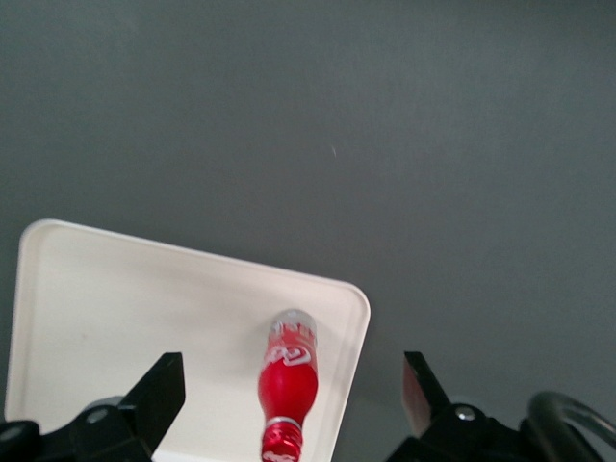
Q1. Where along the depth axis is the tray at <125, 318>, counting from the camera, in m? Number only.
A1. 0.411

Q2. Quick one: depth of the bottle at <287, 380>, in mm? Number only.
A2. 279

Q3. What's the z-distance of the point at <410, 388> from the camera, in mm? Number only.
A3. 124

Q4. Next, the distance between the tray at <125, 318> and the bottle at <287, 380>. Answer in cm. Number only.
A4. 23.1

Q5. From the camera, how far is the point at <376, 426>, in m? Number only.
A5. 0.452

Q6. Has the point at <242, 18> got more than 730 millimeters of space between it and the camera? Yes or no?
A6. no

